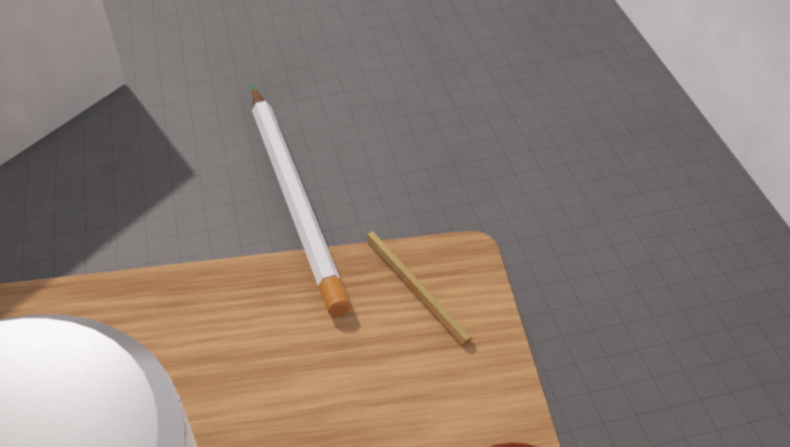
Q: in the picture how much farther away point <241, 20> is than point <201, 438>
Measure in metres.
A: 0.164
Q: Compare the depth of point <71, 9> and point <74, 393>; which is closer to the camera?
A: point <74, 393>
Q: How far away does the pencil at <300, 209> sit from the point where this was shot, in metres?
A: 0.338
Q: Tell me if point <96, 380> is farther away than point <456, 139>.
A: no
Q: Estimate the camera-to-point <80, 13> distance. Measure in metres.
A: 0.364
